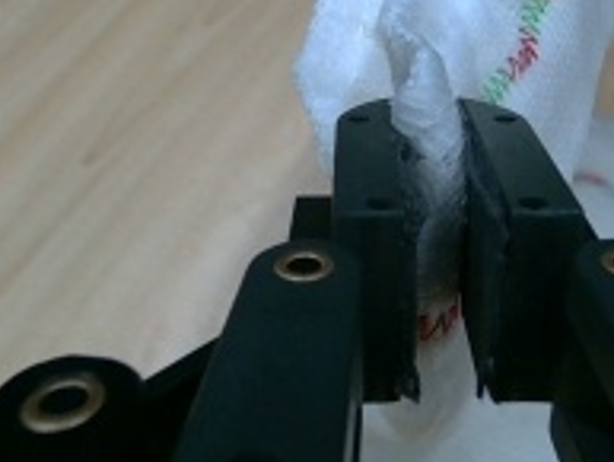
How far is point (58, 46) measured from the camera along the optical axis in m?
0.29

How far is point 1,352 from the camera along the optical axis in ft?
0.72

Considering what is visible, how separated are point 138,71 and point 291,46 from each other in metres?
0.06

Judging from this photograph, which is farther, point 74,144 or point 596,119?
point 74,144

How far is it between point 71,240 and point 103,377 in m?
0.18

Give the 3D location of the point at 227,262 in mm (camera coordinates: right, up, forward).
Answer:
(-24, -10, 221)

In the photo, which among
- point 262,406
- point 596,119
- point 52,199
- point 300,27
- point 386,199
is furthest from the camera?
point 300,27

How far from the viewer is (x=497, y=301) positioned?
0.08 metres

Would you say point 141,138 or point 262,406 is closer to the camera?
point 262,406

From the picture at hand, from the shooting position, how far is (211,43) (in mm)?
275

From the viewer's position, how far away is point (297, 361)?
2.45 inches

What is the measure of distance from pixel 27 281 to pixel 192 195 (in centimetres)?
5.8

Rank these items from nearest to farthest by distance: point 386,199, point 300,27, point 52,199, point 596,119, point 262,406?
point 262,406 → point 386,199 → point 596,119 → point 52,199 → point 300,27

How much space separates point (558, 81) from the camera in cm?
12.3

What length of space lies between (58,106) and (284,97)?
0.09m

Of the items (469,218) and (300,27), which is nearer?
(469,218)

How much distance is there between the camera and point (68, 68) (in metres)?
0.28

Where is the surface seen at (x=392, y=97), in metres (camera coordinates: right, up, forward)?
(0.013, 0.020, 0.100)

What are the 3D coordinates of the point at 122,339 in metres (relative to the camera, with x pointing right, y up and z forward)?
(-0.054, -0.032, 0.214)

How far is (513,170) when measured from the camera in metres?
0.08

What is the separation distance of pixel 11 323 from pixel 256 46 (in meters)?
0.13

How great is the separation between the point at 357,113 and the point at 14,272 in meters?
0.17

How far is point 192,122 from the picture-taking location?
0.834 feet
